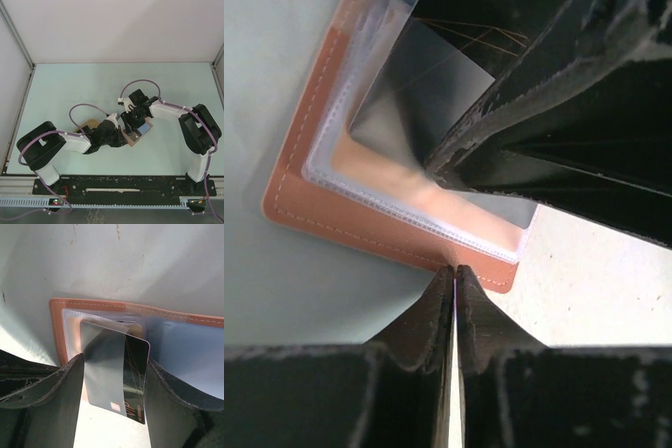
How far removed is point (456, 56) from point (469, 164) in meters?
0.046

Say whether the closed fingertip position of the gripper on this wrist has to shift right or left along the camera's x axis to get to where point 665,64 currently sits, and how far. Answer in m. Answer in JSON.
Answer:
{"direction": "right", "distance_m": 0.031}

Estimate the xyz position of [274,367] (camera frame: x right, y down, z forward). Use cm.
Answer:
(-1.4, 1.2, 3.3)

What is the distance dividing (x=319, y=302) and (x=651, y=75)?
108 millimetres

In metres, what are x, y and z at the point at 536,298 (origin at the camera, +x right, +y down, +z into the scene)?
(0.042, 0.035, 0.186)

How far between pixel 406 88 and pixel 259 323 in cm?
8.3

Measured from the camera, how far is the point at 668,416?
0.097ft

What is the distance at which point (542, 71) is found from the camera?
0.212 ft

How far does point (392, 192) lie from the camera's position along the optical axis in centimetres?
13.1

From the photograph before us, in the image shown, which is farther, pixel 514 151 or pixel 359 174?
pixel 359 174

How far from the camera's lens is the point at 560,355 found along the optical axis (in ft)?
0.108

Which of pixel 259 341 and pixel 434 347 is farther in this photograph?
pixel 259 341

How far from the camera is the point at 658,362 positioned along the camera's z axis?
3.2 centimetres

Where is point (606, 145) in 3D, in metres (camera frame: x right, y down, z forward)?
(0.033, -0.016, 0.082)

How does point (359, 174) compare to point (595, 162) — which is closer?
point (595, 162)

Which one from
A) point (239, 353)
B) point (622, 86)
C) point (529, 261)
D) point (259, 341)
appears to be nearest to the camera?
point (239, 353)

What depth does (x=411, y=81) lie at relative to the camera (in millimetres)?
124

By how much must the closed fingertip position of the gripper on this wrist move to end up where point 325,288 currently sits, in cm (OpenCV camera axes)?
(-4.1, 0.2, -2.2)

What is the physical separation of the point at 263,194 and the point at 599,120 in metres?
0.090

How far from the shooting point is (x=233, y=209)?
0.109 meters

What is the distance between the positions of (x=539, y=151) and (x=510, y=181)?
0.066ft

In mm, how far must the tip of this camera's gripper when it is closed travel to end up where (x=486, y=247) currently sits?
19

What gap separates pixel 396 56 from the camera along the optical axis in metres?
0.121

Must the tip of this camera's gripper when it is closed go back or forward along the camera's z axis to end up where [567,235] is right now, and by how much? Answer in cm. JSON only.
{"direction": "forward", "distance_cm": 4.4}

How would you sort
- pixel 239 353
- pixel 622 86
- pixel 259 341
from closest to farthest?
pixel 239 353, pixel 622 86, pixel 259 341

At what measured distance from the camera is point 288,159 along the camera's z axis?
115mm

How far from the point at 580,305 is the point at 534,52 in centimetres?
16.5
